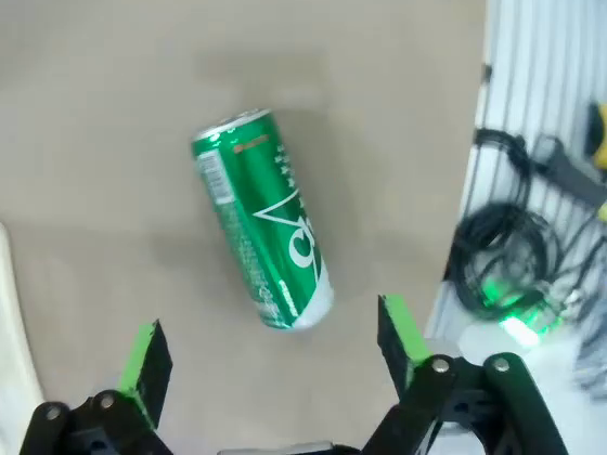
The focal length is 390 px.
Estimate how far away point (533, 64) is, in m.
0.39
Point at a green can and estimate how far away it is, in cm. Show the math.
Location: (244, 167)
Endpoints: (226, 238), (303, 210)
Apparent span = sqrt((303 - 226)^2 + (238 - 210)^2) = 82 px
Real span ≈ 4.9 cm
Depth = focal length * real span / apparent span = 390 * 4.9 / 82 = 23.3 cm
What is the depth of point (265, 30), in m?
0.23
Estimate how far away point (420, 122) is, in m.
0.26
